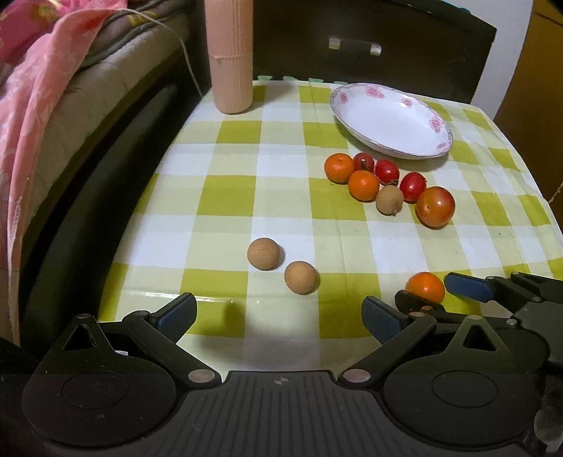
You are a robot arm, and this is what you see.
Relative to the camera, the point at (92, 136) sits at a depth of 19.2 centimeters.
As the crow flies, the point at (84, 87) to the point at (134, 328) is 22.6 centimeters.
From the viewpoint of this photo, the point at (134, 328) is 8.0 centimeters away.
The distance of the point at (318, 13) from the point at (92, 136) is about 38.0 centimeters.
Relative to the camera, the point at (341, 135) sits at a depth of 32.4 centimeters.
The point at (318, 13) has a depth from the camera of 30.7 centimeters.
